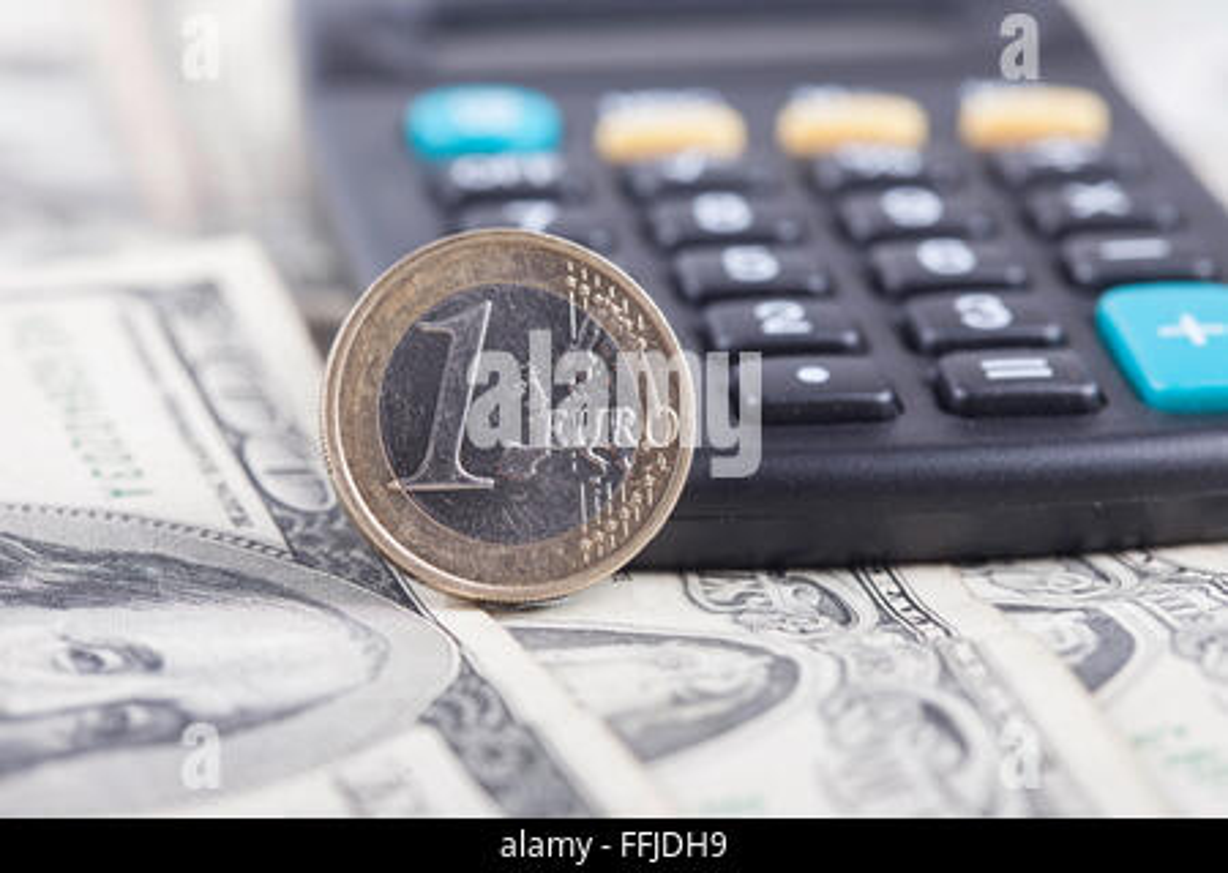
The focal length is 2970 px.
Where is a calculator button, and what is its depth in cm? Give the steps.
Pixel: (724, 222)
Opposite edges: (650, 222), (803, 219)
Size in the image = sqrt((803 - 650)^2 + (222 - 219)^2) = 153 px
Real size ≈ 1.2 cm
Depth = focal length * real size / size in the image = 2970 * 1.2 / 153 = 23.3 cm
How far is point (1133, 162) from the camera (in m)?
0.25
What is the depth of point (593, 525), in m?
0.20
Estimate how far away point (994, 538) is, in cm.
21.0
